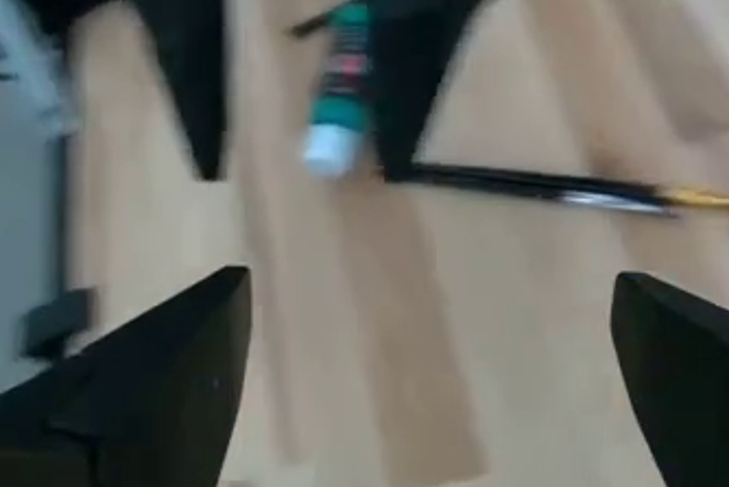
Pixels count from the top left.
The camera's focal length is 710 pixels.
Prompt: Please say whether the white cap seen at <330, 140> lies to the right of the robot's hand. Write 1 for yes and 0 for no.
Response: 0

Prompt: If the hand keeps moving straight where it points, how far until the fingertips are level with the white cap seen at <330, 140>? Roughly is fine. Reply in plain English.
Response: The remaining forward travel before the fingers are even with the white cap seen at <330, 140> is 27 cm.

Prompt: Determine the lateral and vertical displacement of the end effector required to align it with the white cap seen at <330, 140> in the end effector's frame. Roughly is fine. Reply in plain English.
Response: To line the gripper up with the white cap seen at <330, 140> in its own frame, it should move 3 cm left and 6 cm down.

